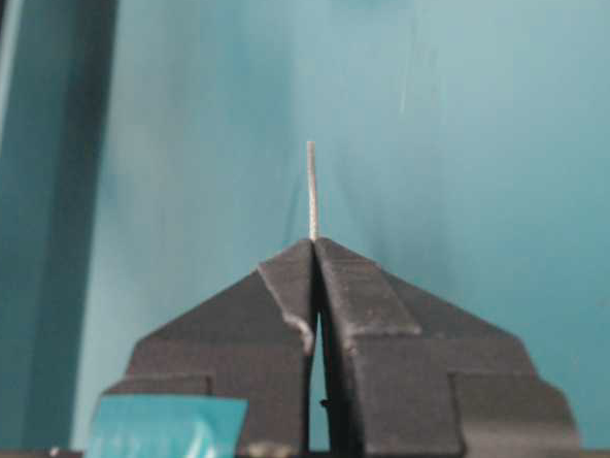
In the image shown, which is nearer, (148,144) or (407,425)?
(407,425)

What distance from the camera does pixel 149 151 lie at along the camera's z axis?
0.693ft

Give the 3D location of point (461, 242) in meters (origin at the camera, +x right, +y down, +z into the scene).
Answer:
(0.048, 0.004, 0.206)

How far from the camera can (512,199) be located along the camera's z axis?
21.0 cm

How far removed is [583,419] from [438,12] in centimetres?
13.7

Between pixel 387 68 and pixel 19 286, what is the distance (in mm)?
135

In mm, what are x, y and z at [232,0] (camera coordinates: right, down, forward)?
(-25, -78, 228)

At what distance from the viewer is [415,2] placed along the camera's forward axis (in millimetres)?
230

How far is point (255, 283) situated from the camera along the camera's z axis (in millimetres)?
110

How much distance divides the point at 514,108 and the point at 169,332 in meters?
0.167

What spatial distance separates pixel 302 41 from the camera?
0.224 m

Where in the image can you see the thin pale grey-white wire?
[311, 192]

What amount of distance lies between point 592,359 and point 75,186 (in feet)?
0.537

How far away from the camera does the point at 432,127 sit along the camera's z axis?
21.7cm

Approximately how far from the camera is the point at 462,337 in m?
0.086

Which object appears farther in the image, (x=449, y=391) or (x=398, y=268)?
(x=398, y=268)

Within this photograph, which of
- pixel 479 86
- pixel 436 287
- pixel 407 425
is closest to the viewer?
pixel 407 425

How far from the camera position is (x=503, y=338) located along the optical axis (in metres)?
0.086
